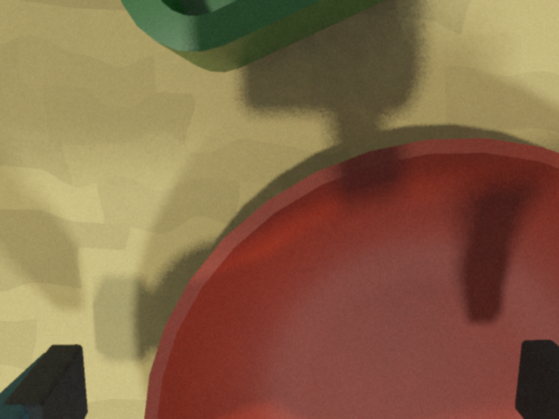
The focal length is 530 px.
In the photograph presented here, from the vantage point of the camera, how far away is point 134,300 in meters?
0.146

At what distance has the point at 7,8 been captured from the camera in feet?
0.428

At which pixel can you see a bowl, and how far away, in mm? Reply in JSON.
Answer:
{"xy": [407, 289], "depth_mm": 143}

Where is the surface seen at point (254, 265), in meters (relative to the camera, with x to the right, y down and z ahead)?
(-0.006, 0.013, 0.127)

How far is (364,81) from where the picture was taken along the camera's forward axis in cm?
13.6

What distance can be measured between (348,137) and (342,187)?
0.025 m

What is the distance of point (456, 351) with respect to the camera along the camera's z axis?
0.147m

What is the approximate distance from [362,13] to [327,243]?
0.058 meters

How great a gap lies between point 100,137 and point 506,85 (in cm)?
10.5

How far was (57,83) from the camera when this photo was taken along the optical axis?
134 mm

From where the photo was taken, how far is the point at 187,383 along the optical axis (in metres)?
0.129

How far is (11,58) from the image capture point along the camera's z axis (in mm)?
133

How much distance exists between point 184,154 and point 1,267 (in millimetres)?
59

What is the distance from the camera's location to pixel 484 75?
0.449 ft

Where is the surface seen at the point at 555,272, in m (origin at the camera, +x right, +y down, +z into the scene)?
(0.071, 0.016, 0.139)
